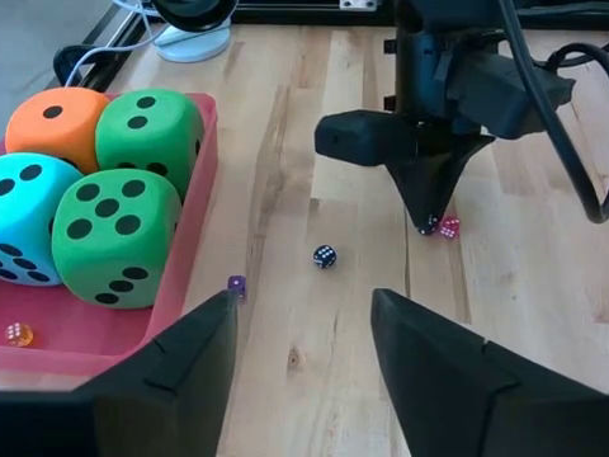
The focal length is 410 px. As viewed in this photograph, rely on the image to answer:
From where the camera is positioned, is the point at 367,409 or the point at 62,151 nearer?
the point at 367,409

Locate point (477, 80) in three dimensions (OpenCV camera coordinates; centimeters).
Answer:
(10.7, -9.2, 26.4)

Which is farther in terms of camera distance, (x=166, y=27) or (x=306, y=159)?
(x=166, y=27)

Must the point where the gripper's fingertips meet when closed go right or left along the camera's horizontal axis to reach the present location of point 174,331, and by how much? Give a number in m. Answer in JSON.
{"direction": "left", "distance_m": 0.025}

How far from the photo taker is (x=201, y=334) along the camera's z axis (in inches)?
2.95

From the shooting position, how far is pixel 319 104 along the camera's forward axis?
470 millimetres

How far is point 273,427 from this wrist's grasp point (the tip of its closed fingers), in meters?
0.19

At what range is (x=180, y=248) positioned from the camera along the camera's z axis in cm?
29.4

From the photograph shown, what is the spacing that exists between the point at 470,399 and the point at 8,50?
2920 mm

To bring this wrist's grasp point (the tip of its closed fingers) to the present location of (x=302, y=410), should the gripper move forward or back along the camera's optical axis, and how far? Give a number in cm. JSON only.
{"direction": "forward", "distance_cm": 16.2}

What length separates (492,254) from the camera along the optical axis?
349 millimetres

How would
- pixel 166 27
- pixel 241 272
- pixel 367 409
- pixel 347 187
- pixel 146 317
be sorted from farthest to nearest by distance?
pixel 166 27
pixel 347 187
pixel 241 272
pixel 146 317
pixel 367 409

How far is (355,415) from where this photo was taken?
0.890 feet

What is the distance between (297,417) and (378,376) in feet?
0.20

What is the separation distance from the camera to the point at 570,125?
44.7cm

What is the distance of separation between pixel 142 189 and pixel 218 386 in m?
0.23

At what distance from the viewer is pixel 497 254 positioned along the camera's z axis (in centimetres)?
34.9

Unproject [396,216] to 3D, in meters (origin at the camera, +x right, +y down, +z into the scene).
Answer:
(0.080, -0.011, 0.372)

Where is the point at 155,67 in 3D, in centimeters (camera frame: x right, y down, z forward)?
(-19.5, -20.9, 52.0)

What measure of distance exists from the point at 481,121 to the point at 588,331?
0.569ft

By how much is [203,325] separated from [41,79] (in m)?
2.48

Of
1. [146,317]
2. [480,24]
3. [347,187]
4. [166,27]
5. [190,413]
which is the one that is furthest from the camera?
[166,27]

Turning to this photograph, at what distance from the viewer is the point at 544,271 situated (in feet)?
1.11

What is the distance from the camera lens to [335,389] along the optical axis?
0.922 ft

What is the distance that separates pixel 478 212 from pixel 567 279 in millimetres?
85

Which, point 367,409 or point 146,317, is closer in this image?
point 367,409

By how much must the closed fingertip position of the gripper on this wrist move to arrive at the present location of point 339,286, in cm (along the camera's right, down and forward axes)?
(2.6, 2.6, 22.0)
